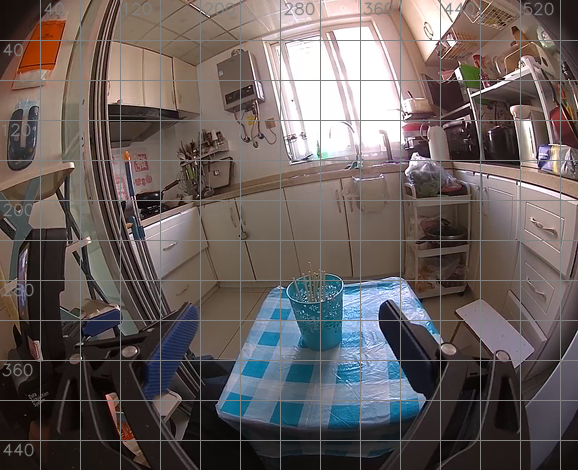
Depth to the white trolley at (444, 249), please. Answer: 984 mm.
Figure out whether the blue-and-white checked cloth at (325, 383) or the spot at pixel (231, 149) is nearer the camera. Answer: The blue-and-white checked cloth at (325, 383).
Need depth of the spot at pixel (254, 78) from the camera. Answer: 1496 mm.
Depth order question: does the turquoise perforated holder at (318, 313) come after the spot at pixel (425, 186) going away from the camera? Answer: No.
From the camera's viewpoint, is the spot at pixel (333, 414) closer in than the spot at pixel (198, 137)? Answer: Yes.
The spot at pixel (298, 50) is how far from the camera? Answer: 1533 mm.
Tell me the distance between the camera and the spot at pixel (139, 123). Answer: 1215 mm.
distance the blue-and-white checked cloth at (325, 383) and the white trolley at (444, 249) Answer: 995 mm.
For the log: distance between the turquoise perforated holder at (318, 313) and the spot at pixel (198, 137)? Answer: 2134 mm.
